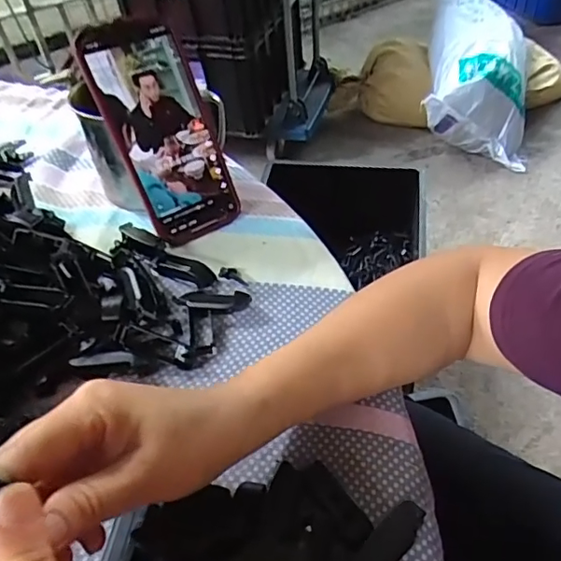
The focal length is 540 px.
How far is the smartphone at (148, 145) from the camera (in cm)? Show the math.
Edge pixels: (112, 20), (204, 236)
Real size across the line of sight ≈ 18.5 cm
Apparent size = √((204 − 112)² + (236 − 20)²) = 235 px
Depth = focal length × real size / apparent size = 540 × 18.5 / 235 = 42.5 cm
